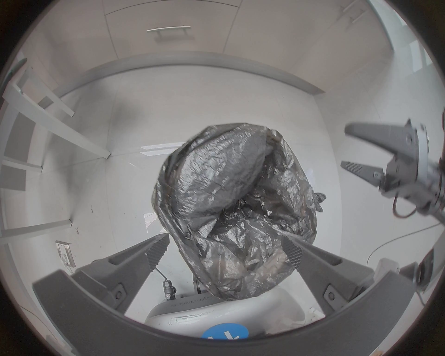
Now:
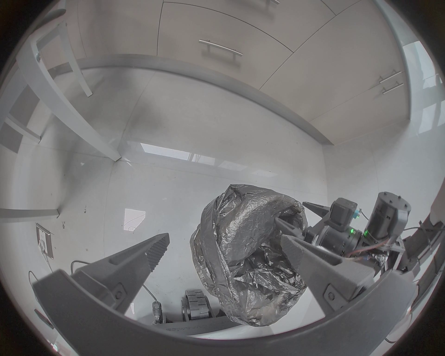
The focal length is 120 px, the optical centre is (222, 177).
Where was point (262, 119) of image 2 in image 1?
[238, 81]
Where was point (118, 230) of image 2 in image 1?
[122, 218]
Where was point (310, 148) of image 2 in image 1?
[301, 99]
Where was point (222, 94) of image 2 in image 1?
[190, 70]
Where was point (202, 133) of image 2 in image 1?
[178, 110]
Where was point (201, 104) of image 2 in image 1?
[171, 86]
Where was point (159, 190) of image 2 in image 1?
[150, 172]
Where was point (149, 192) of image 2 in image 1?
[141, 176]
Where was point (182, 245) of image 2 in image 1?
hidden
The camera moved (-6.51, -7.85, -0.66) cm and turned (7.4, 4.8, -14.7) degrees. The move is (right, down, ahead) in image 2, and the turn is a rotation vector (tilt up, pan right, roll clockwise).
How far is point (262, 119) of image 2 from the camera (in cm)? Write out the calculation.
Same point in image 1: (238, 81)
Lens distortion: too large to triangulate
Depth by eye ~ 58.5 cm
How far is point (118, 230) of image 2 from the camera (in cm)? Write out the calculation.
Same point in image 1: (122, 218)
Lens distortion: too large to triangulate
Depth by eye ~ 27.8 cm
